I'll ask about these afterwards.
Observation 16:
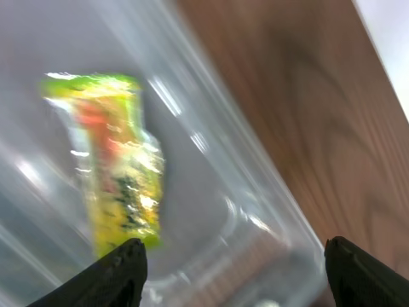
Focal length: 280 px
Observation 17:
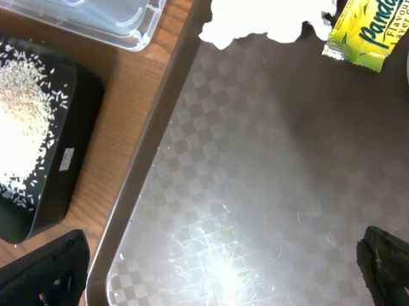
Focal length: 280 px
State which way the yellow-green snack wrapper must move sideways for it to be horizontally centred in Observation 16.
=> Right
